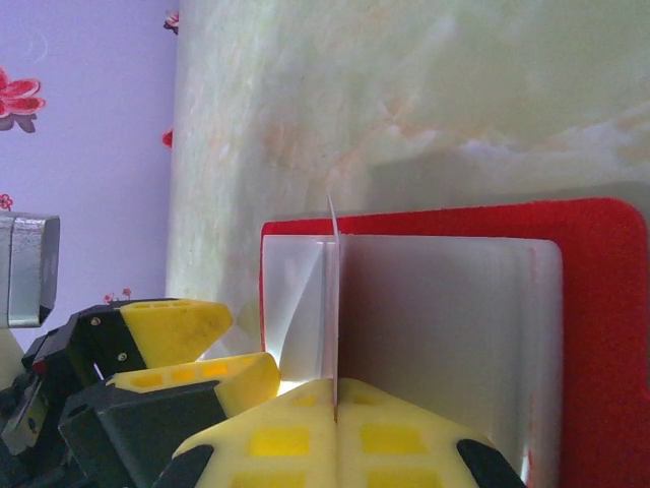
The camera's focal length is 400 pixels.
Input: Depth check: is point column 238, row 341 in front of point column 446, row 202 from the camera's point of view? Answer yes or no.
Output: No.
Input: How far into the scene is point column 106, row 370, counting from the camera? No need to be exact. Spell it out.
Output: Twenty-two centimetres.
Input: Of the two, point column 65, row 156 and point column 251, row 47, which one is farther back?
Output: Point column 65, row 156.
